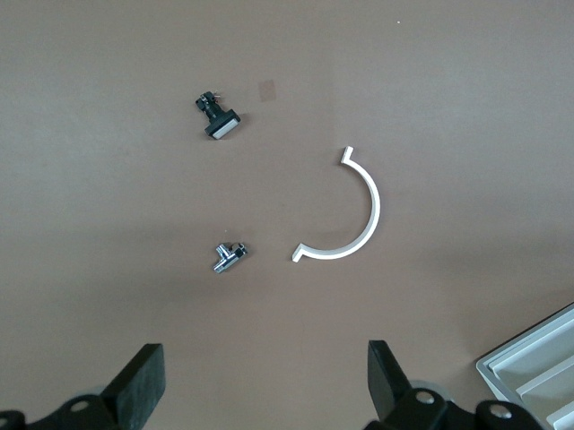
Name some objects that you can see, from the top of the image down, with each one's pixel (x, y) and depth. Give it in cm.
- metal tee fitting: [230, 255], 54.6 cm
- gray plastic tray: [534, 370], 56.2 cm

